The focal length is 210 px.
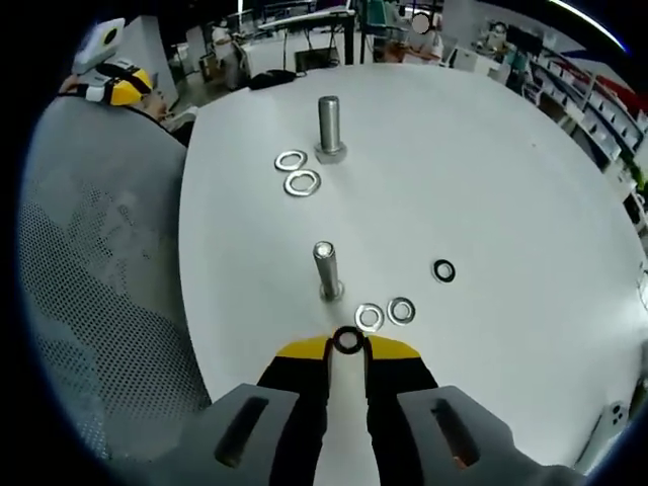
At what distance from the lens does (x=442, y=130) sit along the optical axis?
253 mm

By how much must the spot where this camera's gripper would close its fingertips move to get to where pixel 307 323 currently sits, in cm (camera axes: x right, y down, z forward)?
(-3.3, -0.4, 0.5)

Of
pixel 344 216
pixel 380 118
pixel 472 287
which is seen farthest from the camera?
pixel 380 118

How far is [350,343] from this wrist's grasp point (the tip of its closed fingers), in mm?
9

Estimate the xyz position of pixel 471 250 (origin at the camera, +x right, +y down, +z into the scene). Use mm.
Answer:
(110, 5, 156)

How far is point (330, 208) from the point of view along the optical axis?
0.592 feet

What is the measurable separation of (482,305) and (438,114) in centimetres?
30.3

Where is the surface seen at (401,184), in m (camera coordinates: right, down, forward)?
(0.058, -0.057, 0.193)

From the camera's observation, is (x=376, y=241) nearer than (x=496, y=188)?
Yes

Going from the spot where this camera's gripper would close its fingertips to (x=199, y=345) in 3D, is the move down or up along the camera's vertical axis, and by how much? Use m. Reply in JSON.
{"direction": "down", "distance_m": 0.020}

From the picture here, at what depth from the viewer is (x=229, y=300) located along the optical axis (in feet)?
0.463

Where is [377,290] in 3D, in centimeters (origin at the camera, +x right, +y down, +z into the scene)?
(2.5, 3.1, 14.4)

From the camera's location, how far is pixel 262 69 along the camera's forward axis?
4.923ft

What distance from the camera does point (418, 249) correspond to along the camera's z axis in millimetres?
158

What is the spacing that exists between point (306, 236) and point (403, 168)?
123 mm

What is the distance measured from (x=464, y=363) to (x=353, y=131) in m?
0.269

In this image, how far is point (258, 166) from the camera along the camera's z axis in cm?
21.5

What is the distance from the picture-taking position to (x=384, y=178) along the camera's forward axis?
0.198 m

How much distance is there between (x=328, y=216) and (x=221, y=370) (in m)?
0.147

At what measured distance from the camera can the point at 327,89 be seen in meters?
0.334

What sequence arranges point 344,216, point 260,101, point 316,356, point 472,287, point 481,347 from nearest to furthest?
1. point 316,356
2. point 481,347
3. point 472,287
4. point 344,216
5. point 260,101

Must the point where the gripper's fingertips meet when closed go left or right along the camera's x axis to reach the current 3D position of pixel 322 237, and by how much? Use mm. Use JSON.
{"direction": "left", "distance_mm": 25}

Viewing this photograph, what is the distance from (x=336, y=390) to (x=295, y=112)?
344 mm

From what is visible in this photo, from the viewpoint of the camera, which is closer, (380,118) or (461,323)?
(461,323)

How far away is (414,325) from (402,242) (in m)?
0.064

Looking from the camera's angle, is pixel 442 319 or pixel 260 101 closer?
pixel 442 319

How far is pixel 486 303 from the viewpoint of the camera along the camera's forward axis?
0.437 ft
